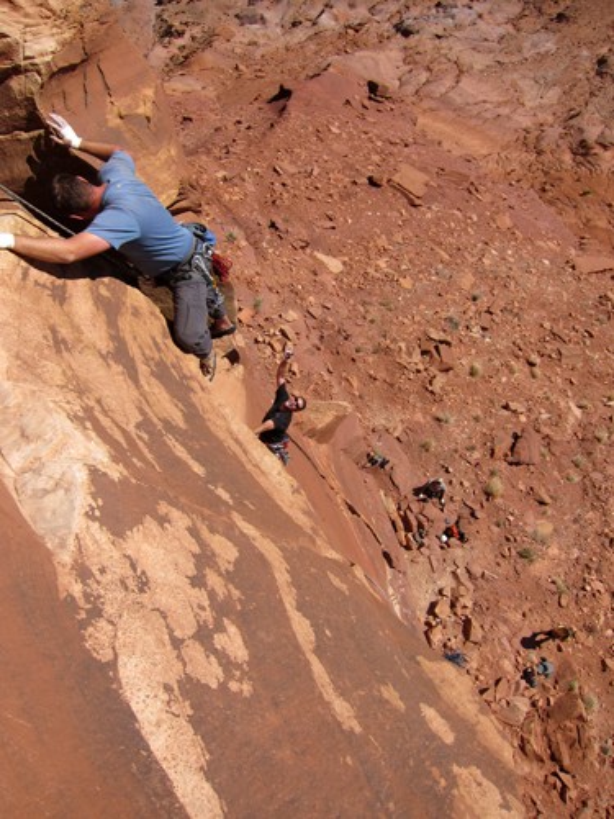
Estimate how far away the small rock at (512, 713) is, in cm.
635.5
